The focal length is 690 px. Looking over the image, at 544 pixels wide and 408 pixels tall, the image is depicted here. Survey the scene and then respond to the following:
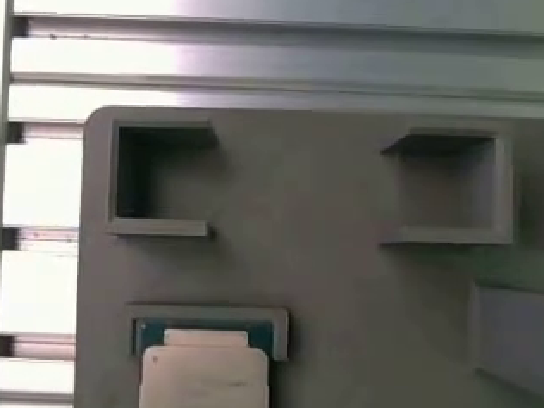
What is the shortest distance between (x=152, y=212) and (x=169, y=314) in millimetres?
38

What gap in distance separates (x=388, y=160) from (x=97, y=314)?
4.69 inches

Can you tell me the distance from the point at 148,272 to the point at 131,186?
0.112 ft

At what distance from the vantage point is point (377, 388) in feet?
0.811

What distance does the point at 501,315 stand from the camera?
8.97 inches

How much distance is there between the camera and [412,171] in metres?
0.253

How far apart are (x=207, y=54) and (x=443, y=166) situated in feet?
0.316

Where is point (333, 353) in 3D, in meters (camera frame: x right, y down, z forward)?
(0.022, 0.054, 0.247)

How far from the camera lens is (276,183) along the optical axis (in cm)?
25.0

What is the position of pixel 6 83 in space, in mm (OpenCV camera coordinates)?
(-101, -46, 253)

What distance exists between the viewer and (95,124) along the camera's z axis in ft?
0.809

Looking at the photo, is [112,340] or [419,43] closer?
[112,340]

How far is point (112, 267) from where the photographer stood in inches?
9.61

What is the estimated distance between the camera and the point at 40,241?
0.827 feet

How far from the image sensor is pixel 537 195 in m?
0.255

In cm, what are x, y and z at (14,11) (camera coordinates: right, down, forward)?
(-9.7, -7.3, 25.4)

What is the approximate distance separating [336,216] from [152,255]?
0.068 m

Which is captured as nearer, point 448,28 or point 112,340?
point 112,340

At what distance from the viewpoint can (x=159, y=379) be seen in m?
0.227

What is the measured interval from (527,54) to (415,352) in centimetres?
12.0
